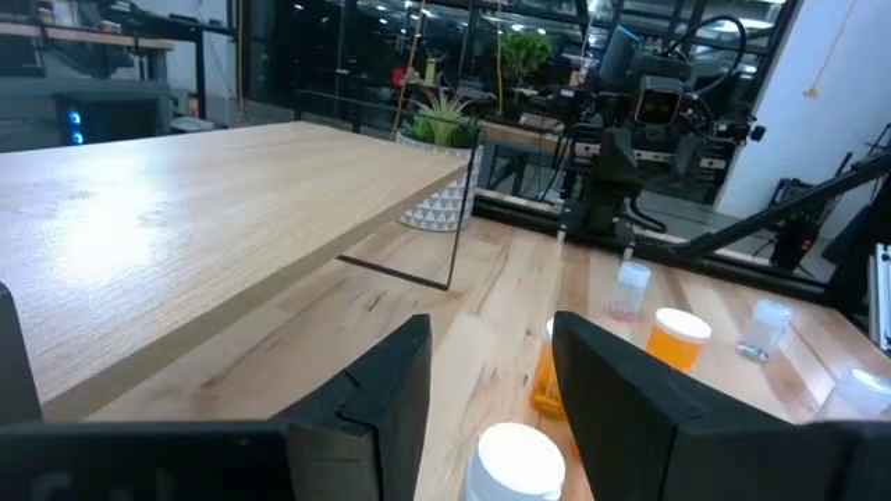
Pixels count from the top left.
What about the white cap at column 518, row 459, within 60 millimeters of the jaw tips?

No.

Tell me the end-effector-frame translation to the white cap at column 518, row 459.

19 millimeters to the right; 92 millimeters down; 54 millimeters forward.

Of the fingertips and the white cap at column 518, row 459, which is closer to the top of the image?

The fingertips.

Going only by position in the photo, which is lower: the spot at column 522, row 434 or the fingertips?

The spot at column 522, row 434.

